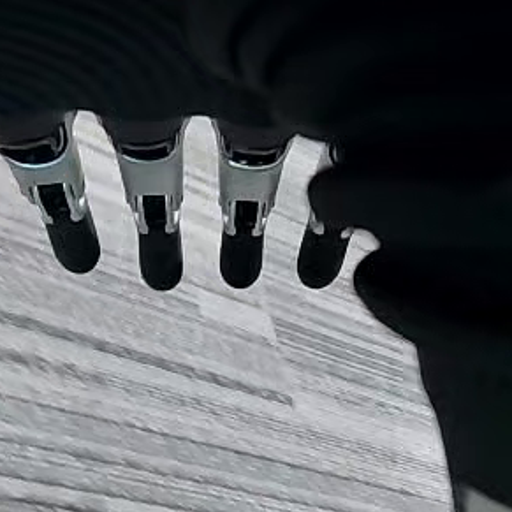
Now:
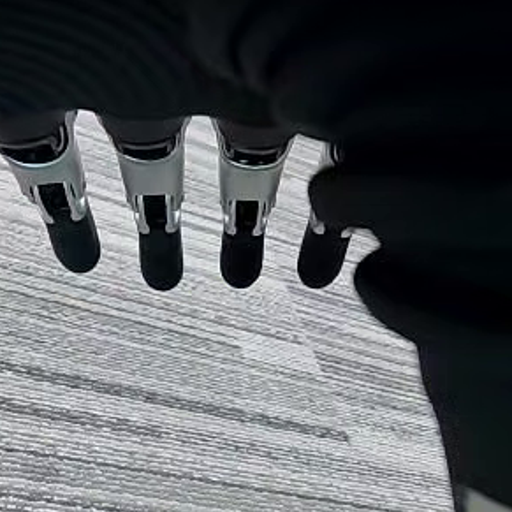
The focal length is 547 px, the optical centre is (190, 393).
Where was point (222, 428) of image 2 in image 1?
[169, 382]
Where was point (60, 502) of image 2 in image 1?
out of view
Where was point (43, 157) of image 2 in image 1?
on the gripper
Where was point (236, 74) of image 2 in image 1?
on the gripper
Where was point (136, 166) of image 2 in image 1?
on the gripper
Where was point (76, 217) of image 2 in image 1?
on the gripper
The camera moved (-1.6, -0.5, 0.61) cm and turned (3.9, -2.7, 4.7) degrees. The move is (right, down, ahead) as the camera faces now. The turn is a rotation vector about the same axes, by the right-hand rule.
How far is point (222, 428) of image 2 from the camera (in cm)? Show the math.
Same point in image 1: (169, 382)
Lens distortion: small
Corrected for the turn = (169, 382) rotated by (-3.9, 2.7, -4.7) degrees = (195, 420)
Disparity in x = 195 - 222 = -27 px
Pixels from centre = 195 - 190 = 5 px
Depth = (focal length × move right - pixels from centre × move ahead) / disparity = (547 × (-1.6) - 5 × 0.61) / (-27) = (-875.2 - 3.05) / (-27) = -878.25 / (-27) = 32.5 cm
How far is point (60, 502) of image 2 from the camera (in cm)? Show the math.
Same point in image 1: out of view, so can't triangulate
Depth by eye ≈ 24.7 cm
